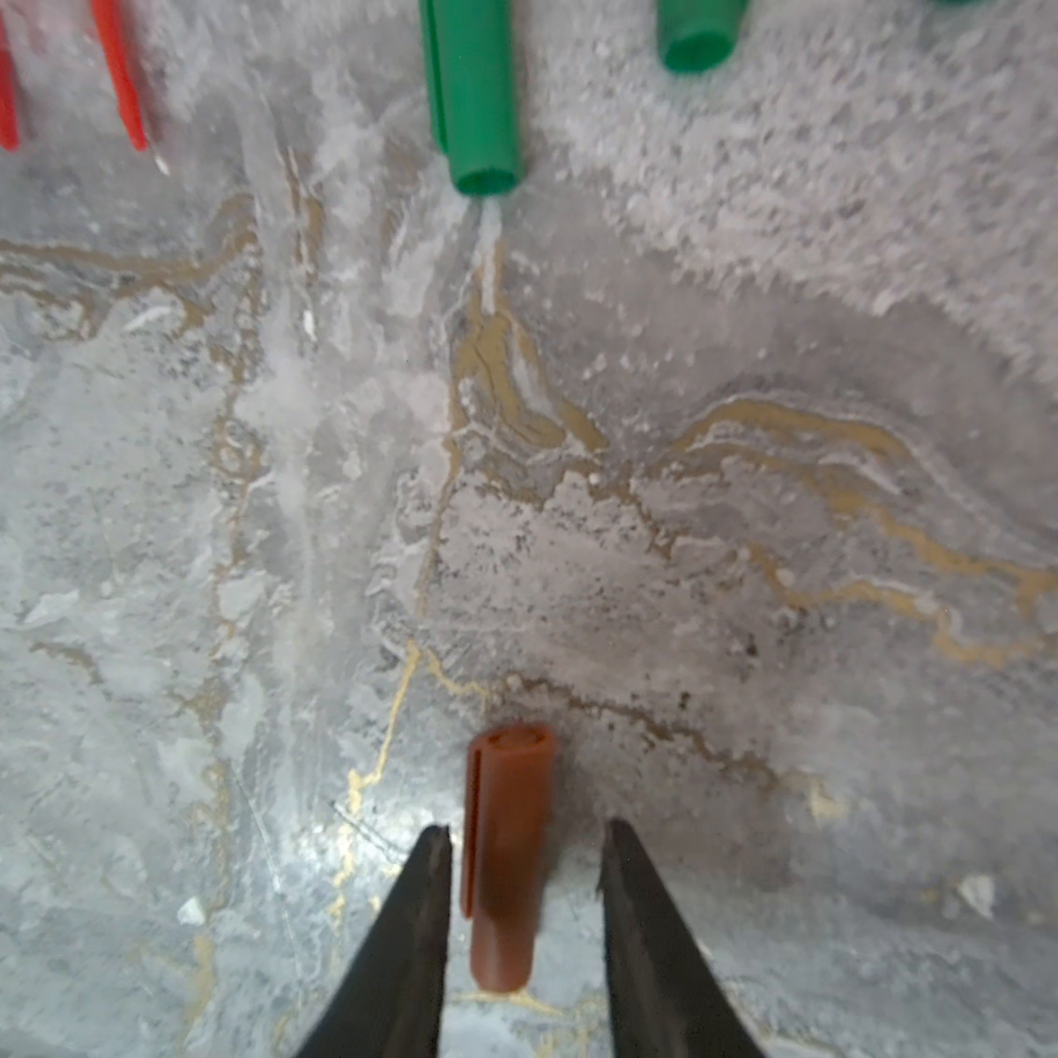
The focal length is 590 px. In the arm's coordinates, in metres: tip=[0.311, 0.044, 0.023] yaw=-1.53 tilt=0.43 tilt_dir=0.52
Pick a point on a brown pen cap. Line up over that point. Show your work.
Brown pen cap: at (509, 765)
Going straight down, the gripper lands at: (518, 854)
Offset right in the image ≈ -0.001 m
Offset up in the image ≈ 0.013 m
Image right, in the arm's axes = (cos(yaw), sin(yaw)) = (cos(-1.53), sin(-1.53)) = (0.041, -0.999)
Image up, in the arm's axes = (-sin(yaw), cos(yaw)) = (0.999, 0.041)
Move = offset right × image right + offset up × image up = -0.001 × (0.041, -0.999) + 0.013 × (0.999, 0.041) = (0.013, 0.002) m
Goal = tip + move = (0.311, 0.044) + (0.013, 0.002) = (0.324, 0.046) m
Length of the move = √(0.013² + 0.002²) = 0.013 m
Lined up before the move (within 0.02 m)? 0.013 < 0.02, so yes
